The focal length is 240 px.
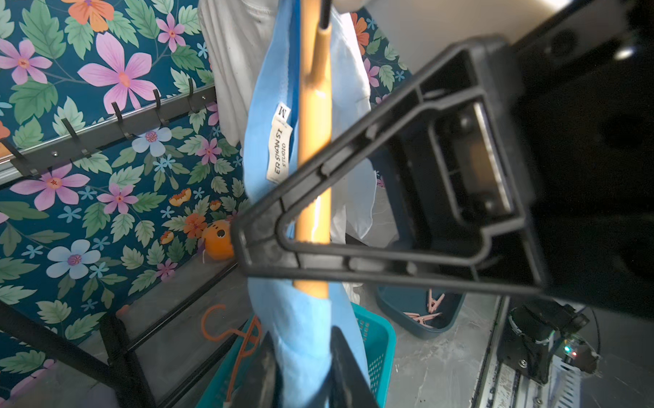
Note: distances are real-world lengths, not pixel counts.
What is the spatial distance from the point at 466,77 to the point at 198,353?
64.4 centimetres

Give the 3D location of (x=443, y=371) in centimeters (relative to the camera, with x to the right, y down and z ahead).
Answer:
(22.6, 30.8, 49.9)

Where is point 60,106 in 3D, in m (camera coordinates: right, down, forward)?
(-0.460, -0.159, 0.378)

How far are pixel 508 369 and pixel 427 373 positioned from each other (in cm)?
15.3

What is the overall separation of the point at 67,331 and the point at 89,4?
2.067ft

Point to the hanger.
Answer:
(311,133)

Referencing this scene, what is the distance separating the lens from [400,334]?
0.549 m

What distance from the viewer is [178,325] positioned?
55.6cm

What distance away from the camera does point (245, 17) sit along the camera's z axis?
0.352 m

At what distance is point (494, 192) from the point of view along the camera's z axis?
2.67 inches

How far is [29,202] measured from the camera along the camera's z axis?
1.279 feet

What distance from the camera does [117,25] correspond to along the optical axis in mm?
400

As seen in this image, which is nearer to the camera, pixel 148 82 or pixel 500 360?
pixel 148 82

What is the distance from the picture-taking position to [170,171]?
573mm

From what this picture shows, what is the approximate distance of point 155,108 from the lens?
0.467 metres

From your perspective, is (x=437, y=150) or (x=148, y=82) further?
(x=148, y=82)

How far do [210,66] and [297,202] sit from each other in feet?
2.063

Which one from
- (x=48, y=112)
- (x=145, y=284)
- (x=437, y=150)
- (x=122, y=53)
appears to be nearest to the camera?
(x=437, y=150)
